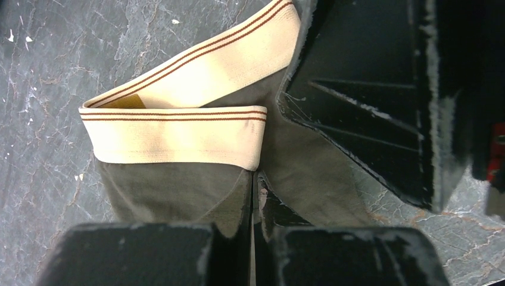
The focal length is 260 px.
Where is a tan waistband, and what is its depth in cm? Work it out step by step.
Location: (147, 125)
Edge pixels: (180, 53), (240, 165)
Size in the image = sqrt((240 - 180)^2 + (165 - 53)^2) = 127 px
Real size: about 7.8 cm
Distance = focal length * real size / size in the image = 260 * 7.8 / 127 = 16.0 cm
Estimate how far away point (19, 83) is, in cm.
23.9
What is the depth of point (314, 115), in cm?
9.9
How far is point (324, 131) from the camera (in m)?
0.099
